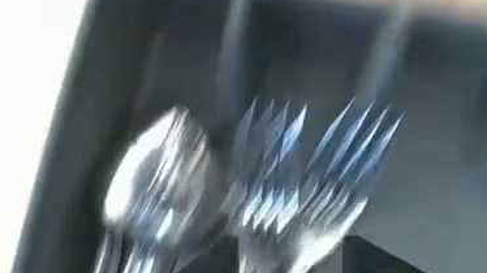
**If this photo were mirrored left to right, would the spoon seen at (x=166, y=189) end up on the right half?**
yes

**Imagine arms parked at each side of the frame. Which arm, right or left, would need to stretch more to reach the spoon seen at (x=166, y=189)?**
right

